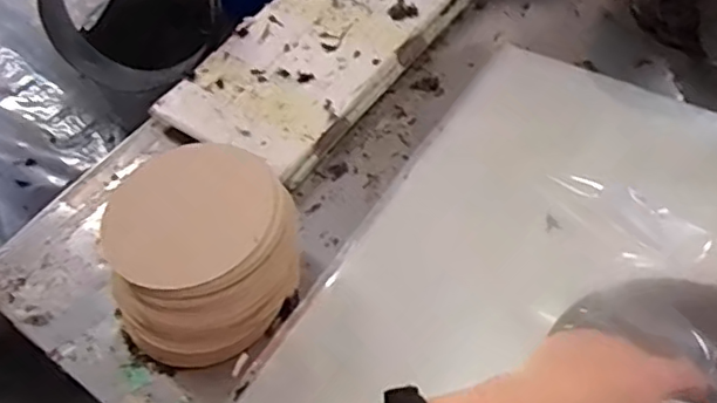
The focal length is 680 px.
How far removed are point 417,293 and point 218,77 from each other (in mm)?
332

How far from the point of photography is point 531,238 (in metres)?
0.57

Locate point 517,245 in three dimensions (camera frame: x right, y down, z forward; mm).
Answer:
(134, 37, 574)

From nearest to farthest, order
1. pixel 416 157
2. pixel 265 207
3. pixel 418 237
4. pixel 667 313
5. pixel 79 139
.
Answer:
pixel 667 313 < pixel 265 207 < pixel 418 237 < pixel 416 157 < pixel 79 139

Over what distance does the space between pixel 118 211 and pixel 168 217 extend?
0.05 m

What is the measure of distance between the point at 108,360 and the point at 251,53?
355 millimetres

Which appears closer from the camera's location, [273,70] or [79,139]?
[273,70]

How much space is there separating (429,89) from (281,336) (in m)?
0.31

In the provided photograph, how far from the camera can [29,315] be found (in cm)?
60.7

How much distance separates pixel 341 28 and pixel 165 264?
14.22 inches

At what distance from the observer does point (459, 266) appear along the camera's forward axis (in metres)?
0.57

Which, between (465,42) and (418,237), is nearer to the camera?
(418,237)

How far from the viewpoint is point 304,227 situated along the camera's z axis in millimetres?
631

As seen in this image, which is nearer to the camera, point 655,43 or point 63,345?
point 63,345

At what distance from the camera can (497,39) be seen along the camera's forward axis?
755 millimetres

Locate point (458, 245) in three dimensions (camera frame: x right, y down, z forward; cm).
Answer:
(8.5, 3.7, 58.1)

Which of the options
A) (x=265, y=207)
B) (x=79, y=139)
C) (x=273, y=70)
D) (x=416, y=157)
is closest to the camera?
(x=265, y=207)

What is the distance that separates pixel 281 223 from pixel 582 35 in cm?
43.2

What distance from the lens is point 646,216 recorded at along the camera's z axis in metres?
0.55

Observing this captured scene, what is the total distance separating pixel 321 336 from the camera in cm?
55.3

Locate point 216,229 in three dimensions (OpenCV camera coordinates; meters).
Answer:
(-0.110, 0.021, 0.528)

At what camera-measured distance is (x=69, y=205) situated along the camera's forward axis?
66.8 cm

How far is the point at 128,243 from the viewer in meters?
0.53
